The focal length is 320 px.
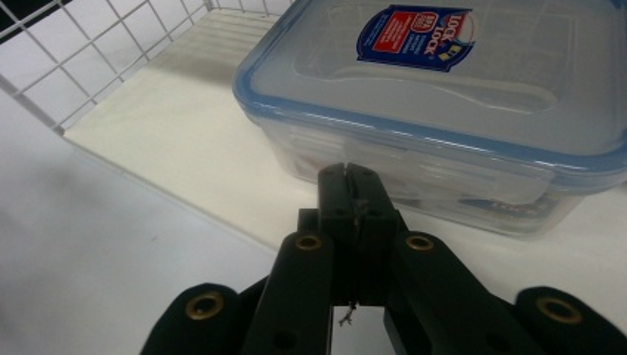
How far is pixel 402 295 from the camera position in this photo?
0.070 metres

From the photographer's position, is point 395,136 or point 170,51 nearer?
point 395,136

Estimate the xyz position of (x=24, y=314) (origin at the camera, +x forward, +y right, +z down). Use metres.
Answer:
(0.148, -0.133, 0.063)

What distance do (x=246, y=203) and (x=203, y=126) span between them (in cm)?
6.3

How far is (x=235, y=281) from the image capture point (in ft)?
0.456

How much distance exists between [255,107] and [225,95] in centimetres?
10.7

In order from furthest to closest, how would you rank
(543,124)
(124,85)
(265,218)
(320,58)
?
(124,85) > (265,218) > (320,58) > (543,124)

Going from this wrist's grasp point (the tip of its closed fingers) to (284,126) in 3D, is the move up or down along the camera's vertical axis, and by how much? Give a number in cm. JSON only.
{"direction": "up", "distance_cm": 2.4}

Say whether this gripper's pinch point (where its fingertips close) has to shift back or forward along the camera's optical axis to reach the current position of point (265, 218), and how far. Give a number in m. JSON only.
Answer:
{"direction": "forward", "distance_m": 0.027}

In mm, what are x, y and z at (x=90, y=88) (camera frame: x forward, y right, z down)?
(255, -177, -72)

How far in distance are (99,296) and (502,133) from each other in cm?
17.2

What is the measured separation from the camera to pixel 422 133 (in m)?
0.076

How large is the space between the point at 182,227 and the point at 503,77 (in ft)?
0.486

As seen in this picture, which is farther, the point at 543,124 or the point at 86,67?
the point at 86,67

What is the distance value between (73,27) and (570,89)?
1.390 feet

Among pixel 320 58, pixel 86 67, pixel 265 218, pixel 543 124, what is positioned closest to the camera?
pixel 543 124

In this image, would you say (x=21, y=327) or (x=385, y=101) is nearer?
(x=385, y=101)

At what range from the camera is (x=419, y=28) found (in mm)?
96

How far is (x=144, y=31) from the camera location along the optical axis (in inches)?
11.44

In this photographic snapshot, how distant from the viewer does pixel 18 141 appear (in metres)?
0.231

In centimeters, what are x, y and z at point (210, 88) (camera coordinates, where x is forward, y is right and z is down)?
(20.2, -6.4, -5.7)

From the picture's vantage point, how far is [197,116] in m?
0.188

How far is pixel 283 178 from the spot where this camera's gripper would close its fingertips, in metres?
0.045

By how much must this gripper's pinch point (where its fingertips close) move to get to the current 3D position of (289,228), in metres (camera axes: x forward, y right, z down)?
(0.022, -0.019, 0.013)

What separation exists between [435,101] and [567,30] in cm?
4.3

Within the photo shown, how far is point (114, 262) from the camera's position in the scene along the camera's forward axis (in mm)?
156

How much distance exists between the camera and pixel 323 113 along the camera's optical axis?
0.086 m
